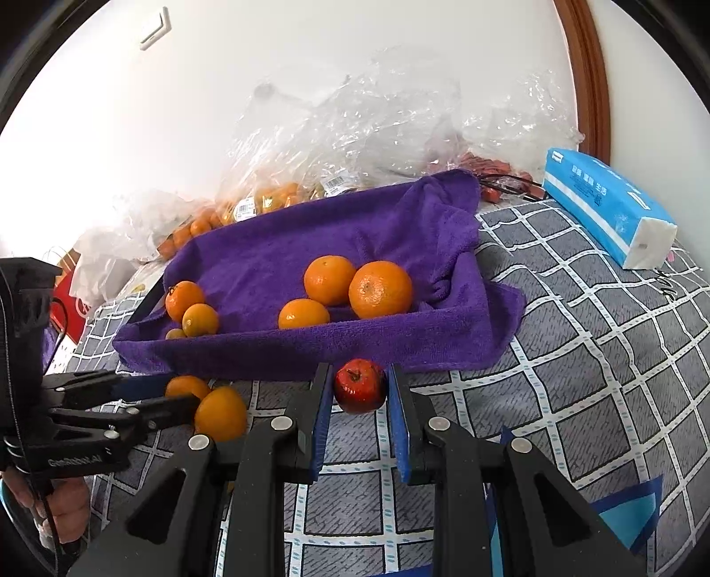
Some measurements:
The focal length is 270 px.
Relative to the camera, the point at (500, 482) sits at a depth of 59 mm.
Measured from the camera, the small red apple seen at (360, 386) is 108 mm away.
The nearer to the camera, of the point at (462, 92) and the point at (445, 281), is the point at (445, 281).
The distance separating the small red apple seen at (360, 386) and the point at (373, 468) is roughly 47 mm.
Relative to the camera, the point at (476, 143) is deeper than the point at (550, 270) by 145 mm.
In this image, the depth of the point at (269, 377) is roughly 167 mm.
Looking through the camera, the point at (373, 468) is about 115 mm away.
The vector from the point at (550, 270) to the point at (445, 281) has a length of 96 mm.
